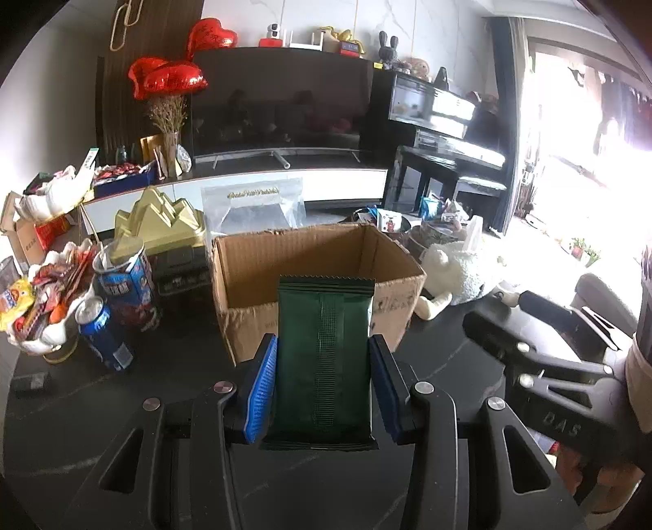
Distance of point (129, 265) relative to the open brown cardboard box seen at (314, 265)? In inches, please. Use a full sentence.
From the open brown cardboard box seen at (314, 265) to point (129, 265) it is 11.1 inches.
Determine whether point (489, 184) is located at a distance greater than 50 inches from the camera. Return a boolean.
true
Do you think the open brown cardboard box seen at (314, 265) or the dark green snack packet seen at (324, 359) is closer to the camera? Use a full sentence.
Between the open brown cardboard box seen at (314, 265) and the dark green snack packet seen at (324, 359), the one more in the foreground is the dark green snack packet.
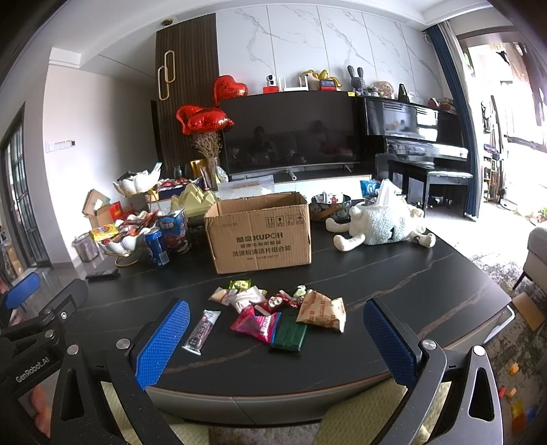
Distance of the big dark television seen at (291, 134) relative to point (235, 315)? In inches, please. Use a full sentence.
From point (235, 315) to the big dark television seen at (291, 134) it is 66.8 inches.
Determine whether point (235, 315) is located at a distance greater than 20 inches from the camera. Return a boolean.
false
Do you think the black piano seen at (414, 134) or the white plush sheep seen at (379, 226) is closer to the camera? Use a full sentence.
Between the black piano seen at (414, 134) and the white plush sheep seen at (379, 226), the one more in the foreground is the white plush sheep.
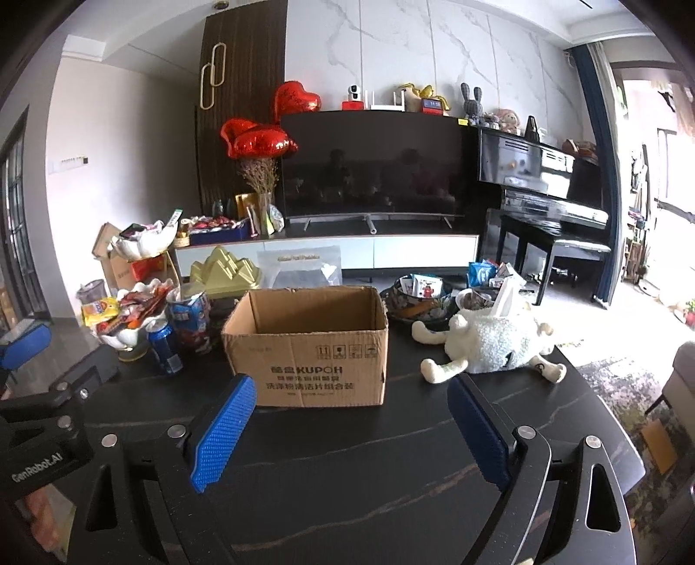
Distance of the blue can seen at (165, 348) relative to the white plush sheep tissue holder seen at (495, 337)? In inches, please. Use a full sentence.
From the white plush sheep tissue holder seen at (495, 337) to the blue can seen at (165, 348) it is 24.7 inches.
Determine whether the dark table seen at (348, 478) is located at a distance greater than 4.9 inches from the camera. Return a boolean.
true
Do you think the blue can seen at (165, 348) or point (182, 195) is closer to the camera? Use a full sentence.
Between the blue can seen at (165, 348) and point (182, 195), the one more in the foreground is the blue can seen at (165, 348).
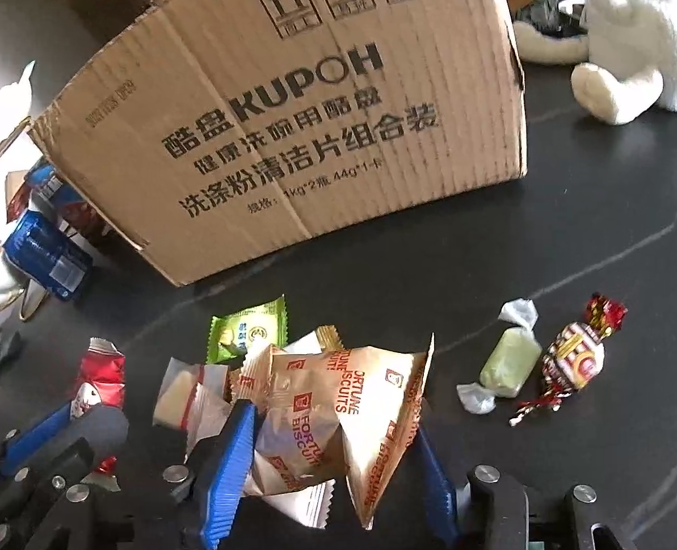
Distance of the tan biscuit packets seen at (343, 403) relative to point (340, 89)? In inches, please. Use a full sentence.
From point (340, 89) to the tan biscuit packets seen at (343, 403) it is 4.7 inches.
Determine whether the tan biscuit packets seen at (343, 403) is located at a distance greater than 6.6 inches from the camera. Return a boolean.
false
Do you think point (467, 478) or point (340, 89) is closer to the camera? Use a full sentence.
Between point (467, 478) and point (340, 89), the one more in the foreground is point (467, 478).
